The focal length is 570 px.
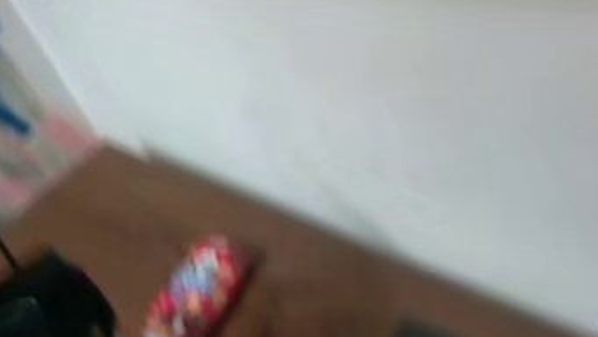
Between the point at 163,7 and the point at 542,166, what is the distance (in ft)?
1.65

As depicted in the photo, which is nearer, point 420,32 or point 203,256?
point 420,32

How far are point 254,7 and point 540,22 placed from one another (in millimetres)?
311

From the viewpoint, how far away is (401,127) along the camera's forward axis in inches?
22.59

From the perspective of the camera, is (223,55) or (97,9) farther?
(97,9)

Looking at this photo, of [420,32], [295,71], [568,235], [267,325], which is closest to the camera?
[420,32]

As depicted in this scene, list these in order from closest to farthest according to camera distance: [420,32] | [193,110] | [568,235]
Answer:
[420,32]
[568,235]
[193,110]

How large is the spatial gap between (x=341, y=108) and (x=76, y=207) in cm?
55.2

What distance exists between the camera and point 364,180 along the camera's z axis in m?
0.68

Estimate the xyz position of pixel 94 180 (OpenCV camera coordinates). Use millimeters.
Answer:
(-353, 20, 1005)

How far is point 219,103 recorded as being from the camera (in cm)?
79.4

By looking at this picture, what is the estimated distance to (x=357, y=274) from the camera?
0.70 meters

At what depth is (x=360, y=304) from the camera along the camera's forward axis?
668 mm

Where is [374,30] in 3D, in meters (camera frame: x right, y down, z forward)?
(0.069, -0.125, 0.513)

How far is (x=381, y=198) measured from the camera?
67.4cm

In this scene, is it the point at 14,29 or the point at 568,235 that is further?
the point at 14,29

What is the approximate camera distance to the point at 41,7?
101.3cm

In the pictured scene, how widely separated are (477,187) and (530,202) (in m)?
0.05

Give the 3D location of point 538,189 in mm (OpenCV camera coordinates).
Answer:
(213, 19, 501)

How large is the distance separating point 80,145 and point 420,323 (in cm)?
94.6

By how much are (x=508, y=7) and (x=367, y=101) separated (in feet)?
0.65

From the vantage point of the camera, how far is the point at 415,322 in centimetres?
63.1

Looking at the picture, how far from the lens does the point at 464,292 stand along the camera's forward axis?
2.096 feet
